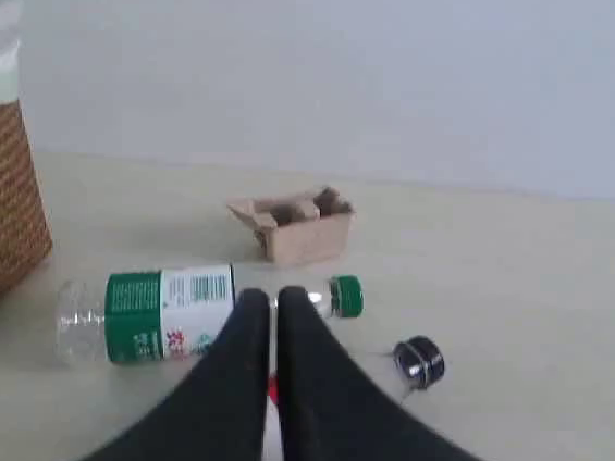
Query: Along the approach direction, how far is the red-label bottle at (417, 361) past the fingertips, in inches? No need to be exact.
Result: 7
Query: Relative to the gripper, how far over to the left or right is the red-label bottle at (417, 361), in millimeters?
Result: right by 93
